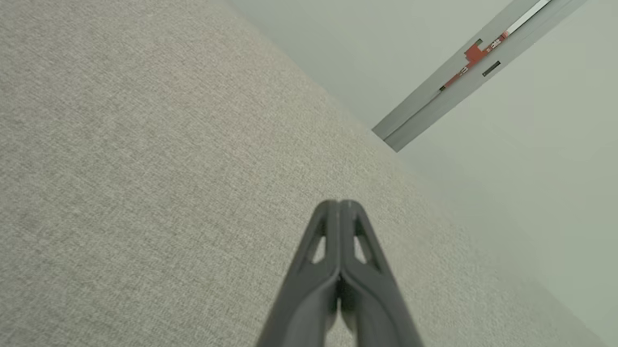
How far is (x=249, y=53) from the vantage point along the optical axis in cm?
37.9

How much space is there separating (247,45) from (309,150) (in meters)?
0.131

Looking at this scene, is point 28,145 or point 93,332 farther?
point 28,145

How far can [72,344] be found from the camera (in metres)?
0.153

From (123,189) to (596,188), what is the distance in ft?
2.944

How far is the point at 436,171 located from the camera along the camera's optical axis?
2.710 feet

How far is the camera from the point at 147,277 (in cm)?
18.5

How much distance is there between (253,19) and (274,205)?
56.1 centimetres

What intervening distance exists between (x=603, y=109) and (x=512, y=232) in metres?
0.320

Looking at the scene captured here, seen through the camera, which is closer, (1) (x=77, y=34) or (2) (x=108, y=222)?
(2) (x=108, y=222)

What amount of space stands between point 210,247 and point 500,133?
0.702 metres

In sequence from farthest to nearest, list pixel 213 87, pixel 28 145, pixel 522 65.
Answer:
pixel 522 65 > pixel 213 87 > pixel 28 145

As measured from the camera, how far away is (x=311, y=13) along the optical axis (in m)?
0.708

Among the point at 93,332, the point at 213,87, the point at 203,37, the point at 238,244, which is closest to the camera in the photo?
the point at 93,332

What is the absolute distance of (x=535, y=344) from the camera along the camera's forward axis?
1.291 feet

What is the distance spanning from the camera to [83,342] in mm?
156

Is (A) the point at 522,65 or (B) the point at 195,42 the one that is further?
(A) the point at 522,65

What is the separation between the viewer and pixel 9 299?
0.149m

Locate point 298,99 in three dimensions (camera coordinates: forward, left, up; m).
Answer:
(0.383, 0.009, 0.071)

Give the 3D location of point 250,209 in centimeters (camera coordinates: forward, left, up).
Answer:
(24.8, 3.6, -2.3)

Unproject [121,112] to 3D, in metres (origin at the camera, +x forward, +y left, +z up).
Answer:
(0.234, 0.108, 0.035)

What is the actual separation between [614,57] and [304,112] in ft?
1.987

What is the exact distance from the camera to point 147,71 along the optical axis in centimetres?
27.0
